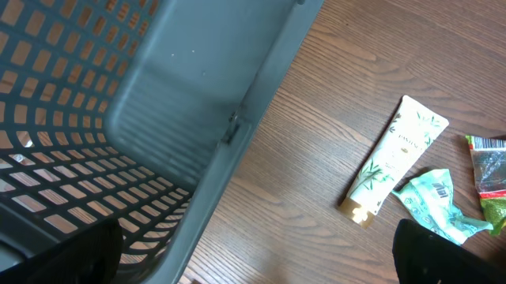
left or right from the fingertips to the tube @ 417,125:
right
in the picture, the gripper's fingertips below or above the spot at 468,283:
above
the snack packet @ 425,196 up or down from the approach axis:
down
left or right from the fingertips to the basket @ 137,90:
left
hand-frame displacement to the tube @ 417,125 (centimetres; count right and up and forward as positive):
24.9, -7.6, 29.2
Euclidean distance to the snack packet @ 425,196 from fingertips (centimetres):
38.1
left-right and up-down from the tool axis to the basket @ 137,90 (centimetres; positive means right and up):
-21.1, -4.6
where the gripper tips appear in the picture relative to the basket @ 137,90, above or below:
below
